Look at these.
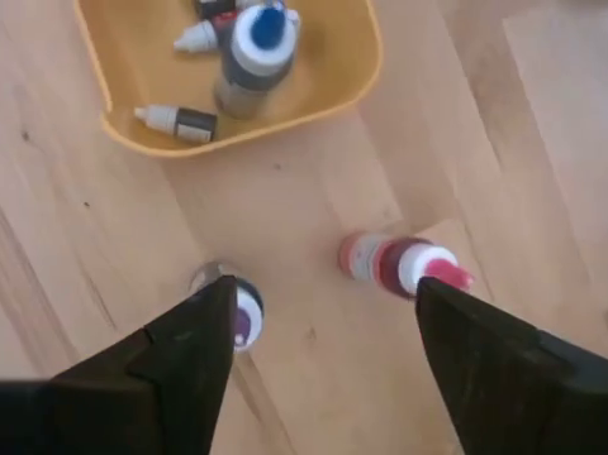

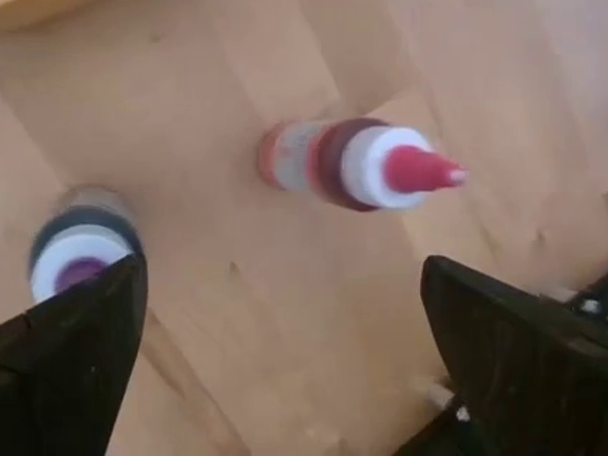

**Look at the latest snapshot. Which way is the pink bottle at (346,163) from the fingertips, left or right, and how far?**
Right: 2.2 cm.

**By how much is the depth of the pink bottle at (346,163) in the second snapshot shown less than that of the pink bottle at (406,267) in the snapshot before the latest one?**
4.8 cm.

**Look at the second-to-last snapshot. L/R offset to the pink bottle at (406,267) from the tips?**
Right: 4.4 cm.

